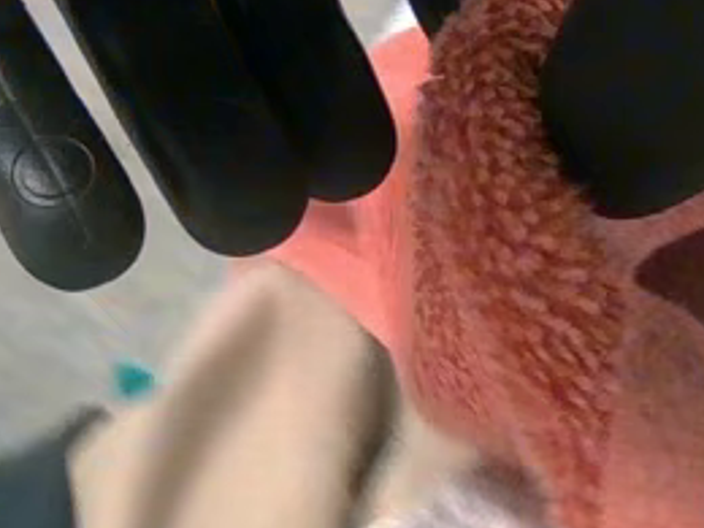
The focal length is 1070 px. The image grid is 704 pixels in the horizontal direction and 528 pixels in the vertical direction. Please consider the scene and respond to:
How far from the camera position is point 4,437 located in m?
0.635

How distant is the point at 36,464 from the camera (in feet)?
1.107

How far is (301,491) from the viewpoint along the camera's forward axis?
276 millimetres

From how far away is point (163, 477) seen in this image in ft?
0.946

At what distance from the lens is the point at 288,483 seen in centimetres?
27.9

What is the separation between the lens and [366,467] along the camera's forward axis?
0.288 m

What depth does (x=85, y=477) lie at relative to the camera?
0.309m
